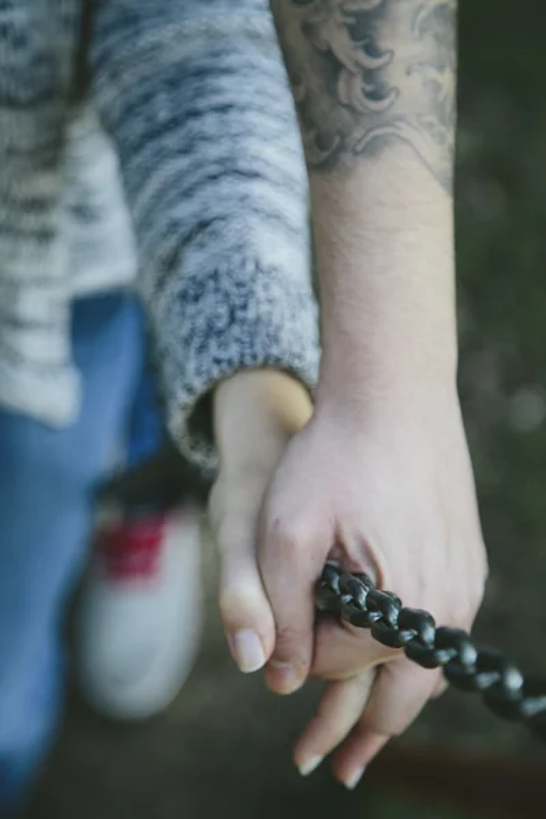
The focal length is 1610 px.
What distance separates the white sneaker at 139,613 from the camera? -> 125.0cm, roughly.
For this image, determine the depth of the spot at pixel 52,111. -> The spot at pixel 52,111 sits about 74.4cm away.
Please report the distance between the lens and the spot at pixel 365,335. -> 61.6cm, roughly.
